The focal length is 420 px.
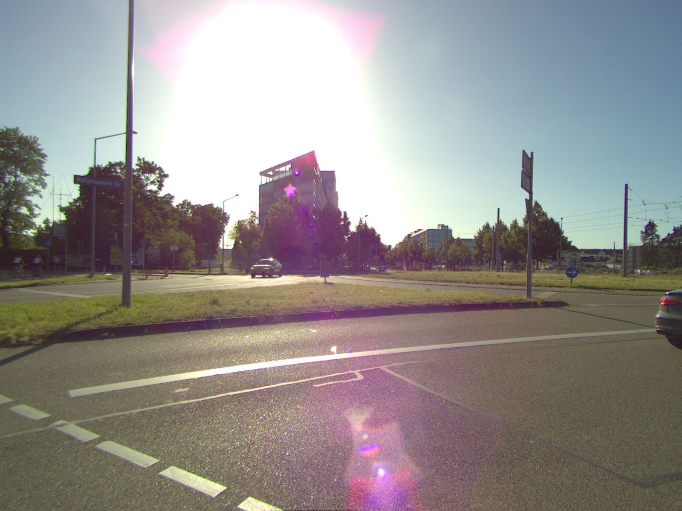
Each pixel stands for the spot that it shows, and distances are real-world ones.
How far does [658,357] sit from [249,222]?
58330 millimetres

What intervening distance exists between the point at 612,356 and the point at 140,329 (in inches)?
313

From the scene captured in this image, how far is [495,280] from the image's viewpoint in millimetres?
24562

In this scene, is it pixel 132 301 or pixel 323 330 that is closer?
pixel 323 330

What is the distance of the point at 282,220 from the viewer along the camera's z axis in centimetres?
6562

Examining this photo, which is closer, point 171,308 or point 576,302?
point 171,308

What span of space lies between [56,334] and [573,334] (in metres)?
9.43

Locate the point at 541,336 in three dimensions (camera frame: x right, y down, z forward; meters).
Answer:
(3.82, 1.50, 8.21)

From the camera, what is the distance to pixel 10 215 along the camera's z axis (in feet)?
198

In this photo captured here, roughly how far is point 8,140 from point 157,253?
81.5ft

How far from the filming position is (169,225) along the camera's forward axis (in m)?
77.8

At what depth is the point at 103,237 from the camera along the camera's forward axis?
56130 millimetres

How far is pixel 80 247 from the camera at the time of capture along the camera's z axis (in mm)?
53664

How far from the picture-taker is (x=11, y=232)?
2544 inches

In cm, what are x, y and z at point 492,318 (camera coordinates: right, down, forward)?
(357, 145, 1015)

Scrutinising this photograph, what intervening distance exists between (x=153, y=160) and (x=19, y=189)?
2049 cm

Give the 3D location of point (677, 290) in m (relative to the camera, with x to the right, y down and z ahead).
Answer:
(5.28, 0.54, 6.88)

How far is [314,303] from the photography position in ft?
35.0

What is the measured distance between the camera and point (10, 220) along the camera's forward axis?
5996 cm

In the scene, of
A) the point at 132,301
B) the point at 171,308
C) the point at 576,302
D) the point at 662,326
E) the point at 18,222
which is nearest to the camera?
the point at 662,326

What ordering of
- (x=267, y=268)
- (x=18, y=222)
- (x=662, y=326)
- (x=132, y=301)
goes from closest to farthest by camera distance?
(x=662, y=326) < (x=132, y=301) < (x=267, y=268) < (x=18, y=222)

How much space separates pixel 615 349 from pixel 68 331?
9.17 m

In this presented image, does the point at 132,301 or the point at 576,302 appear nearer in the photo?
the point at 132,301
